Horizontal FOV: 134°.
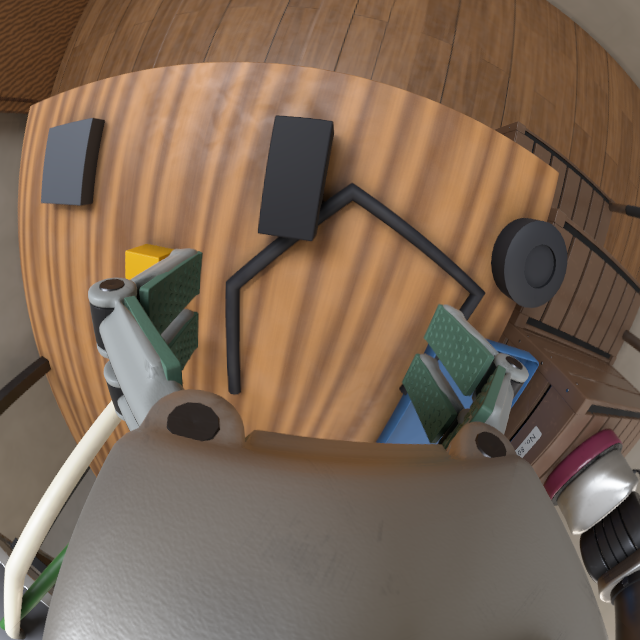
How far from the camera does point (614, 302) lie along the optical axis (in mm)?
395

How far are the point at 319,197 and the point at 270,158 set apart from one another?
0.07m

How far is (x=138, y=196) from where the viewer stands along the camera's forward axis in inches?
11.96

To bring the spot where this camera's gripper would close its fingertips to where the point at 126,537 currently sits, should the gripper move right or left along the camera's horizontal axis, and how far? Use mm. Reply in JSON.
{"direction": "left", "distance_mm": 18}

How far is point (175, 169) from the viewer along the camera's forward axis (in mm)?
289

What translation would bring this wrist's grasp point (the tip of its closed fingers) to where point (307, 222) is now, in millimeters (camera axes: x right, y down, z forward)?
(-10, -102, 137)

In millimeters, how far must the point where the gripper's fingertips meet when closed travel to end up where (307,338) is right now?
251

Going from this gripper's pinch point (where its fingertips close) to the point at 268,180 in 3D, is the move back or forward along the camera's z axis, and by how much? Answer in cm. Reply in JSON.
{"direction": "forward", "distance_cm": 12.1}

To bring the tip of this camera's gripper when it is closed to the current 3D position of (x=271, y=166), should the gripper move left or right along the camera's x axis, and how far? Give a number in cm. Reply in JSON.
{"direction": "left", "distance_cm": 4.7}

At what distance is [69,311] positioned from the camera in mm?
395

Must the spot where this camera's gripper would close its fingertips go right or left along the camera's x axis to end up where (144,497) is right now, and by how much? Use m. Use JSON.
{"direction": "left", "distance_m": 0.018}

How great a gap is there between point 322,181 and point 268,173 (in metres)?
0.06

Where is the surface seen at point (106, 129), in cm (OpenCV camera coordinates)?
(-32.9, -29.4, 25.6)

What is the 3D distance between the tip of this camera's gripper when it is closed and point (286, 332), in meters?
0.25

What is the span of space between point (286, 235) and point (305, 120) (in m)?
0.12

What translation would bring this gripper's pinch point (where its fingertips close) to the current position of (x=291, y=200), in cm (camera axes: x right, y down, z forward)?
(-2.7, -12.3, 12.8)

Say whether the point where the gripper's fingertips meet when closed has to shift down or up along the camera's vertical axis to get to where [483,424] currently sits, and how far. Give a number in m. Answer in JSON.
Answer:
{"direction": "down", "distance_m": 0.021}

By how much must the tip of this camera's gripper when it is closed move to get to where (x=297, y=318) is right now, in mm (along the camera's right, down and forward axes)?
(-28, -5, 238)

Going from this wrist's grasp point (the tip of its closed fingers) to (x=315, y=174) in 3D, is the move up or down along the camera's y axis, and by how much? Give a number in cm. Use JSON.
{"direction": "up", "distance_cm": 14.7}

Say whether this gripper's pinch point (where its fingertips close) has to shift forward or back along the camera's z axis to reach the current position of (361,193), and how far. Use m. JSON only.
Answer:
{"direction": "forward", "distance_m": 0.152}
